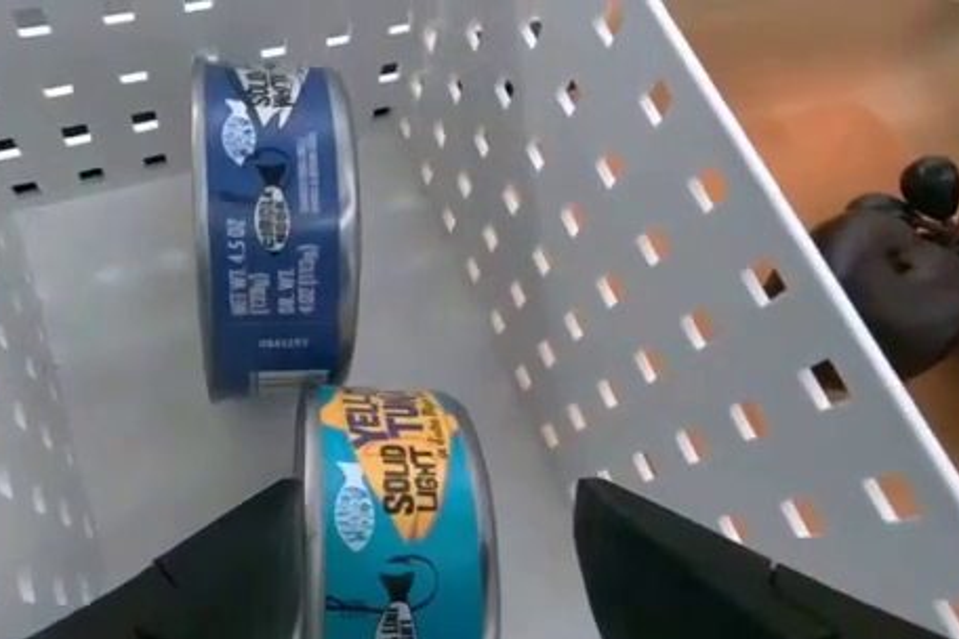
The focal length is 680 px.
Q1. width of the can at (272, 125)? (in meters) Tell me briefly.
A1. The real-world width of the can at (272, 125) is close to 0.033 meters.

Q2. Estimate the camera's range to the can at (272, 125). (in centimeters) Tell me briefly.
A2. In camera coordinates, the can at (272, 125) has a depth of 14.2 centimeters.

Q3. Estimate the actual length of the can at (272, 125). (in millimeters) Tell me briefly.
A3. Measured along its longest side, the can at (272, 125) is about 72 millimeters.

